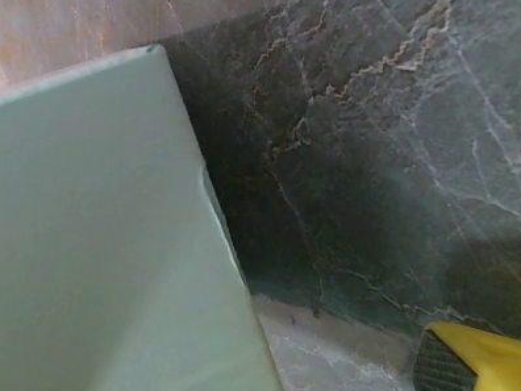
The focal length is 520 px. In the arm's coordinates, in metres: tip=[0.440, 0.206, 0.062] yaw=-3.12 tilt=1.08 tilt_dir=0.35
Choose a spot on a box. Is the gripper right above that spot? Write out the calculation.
Box: pixel (78, 288)
Going straight down, the gripper lands at: (390, 250)
Offset right in the picture ~ -0.010 m
Offset up in the picture ~ 0.021 m, after correcting for the viewing angle (in raw pixels, the point is below the landing spot)
Picture right, in the arm's axes = (cos(yaw), sin(yaw)) = (cos(-3.12), sin(-3.12)) = (-1.000, -0.022)
Picture up, in the arm's axes = (-sin(yaw), cos(yaw)) = (0.022, -1.000)
Move = offset right * picture right + offset up * picture up = -0.010 * (-1.000, -0.022) + 0.021 * (0.022, -1.000) = (0.010, -0.021) m
Target = tip + move = (0.440, 0.206) + (0.010, -0.021) = (0.450, 0.185) m
Distance to move = sqrt(0.010**2 + (-0.021)**2) = 0.023 m
Lined up (within 0.02 m)? 0.023 >= 0.02, so no
